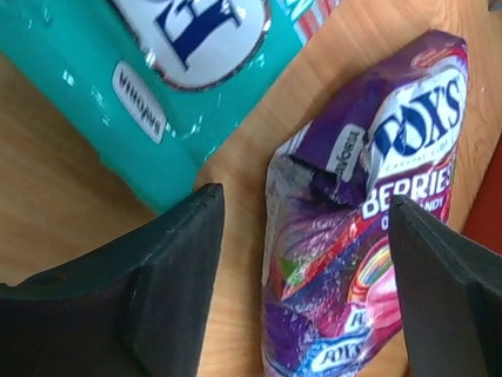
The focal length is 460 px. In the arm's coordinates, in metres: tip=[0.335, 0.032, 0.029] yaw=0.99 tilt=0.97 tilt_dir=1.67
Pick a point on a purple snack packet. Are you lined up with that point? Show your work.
Purple snack packet: pixel (383, 140)
Where the gripper would land, going straight down: (298, 194)
Gap right in the image ≈ 0.029 m
Gap up in the image ≈ 0.013 m
Image right, in the arm's axes = (cos(yaw), sin(yaw)) = (cos(0.99), sin(0.99)) = (0.549, 0.836)
Image up, in the arm's axes = (-sin(yaw), cos(yaw)) = (-0.836, 0.549)
Move = gap right × image right + gap up × image up = 0.029 × (0.549, 0.836) + 0.013 × (-0.836, 0.549) = (0.005, 0.031) m
New position = tip + move = (0.335, 0.032) + (0.005, 0.031) = (0.340, 0.063) m
Distance to move = √(0.005² + 0.031²) = 0.031 m
Lined up (within 0.02 m)? 0.031 ≥ 0.02, so no
